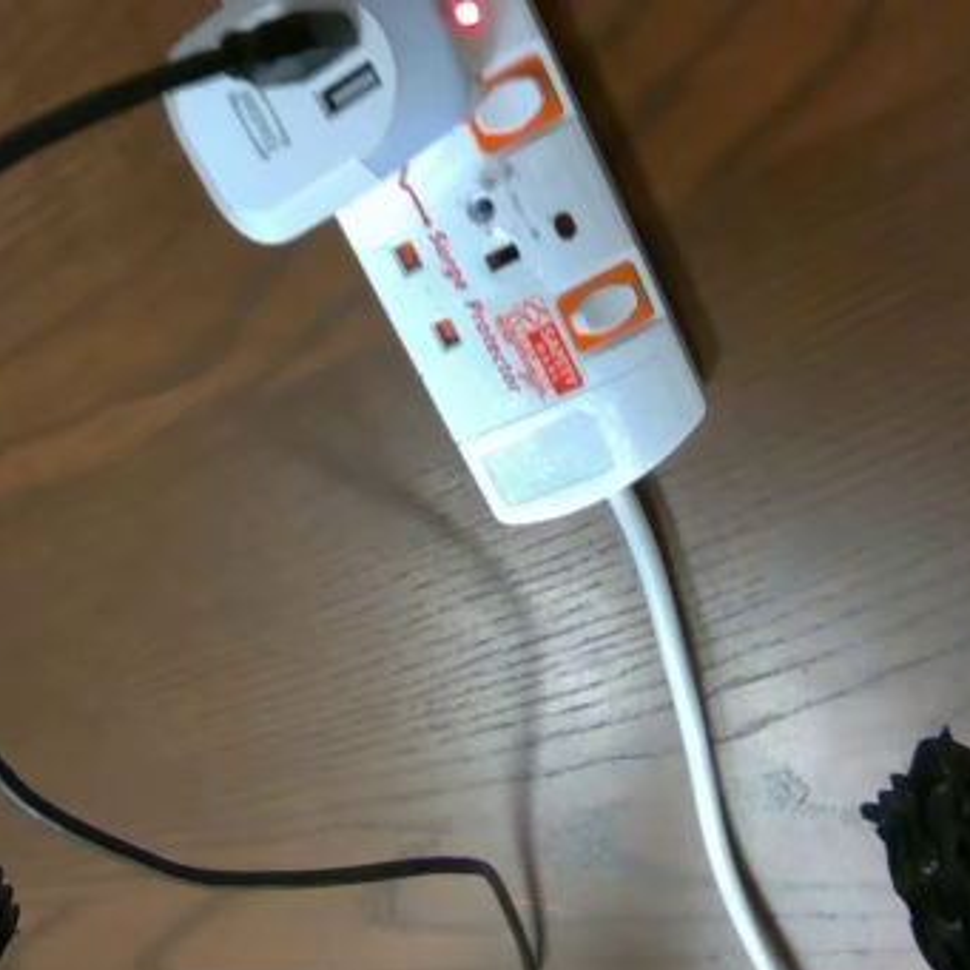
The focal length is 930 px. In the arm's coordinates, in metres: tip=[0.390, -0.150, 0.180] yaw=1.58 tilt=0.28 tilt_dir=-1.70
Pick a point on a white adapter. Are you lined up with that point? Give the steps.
White adapter: at (428, 143)
Spot straight below the gripper: (577, 410)
Offset right in the picture ≈ -0.034 m
Offset up in the picture ≈ 0.065 m
Picture right, in the arm's axes = (cos(yaw), sin(yaw)) = (cos(1.58), sin(1.58)) = (-0.009, 1.000)
Picture up, in the arm's axes = (-sin(yaw), cos(yaw)) = (-1.000, -0.009)
Move = offset right × picture right + offset up × picture up = -0.034 × (-0.009, 1.000) + 0.065 × (-1.000, -0.009) = (-0.065, -0.035) m
New position = tip + move = (0.390, -0.150) + (-0.065, -0.035) = (0.325, -0.185) m
Distance to move = √((-0.065)² + (-0.035)²) = 0.074 m
Lined up (within 0.02 m)? 0.074 ≥ 0.02, so no
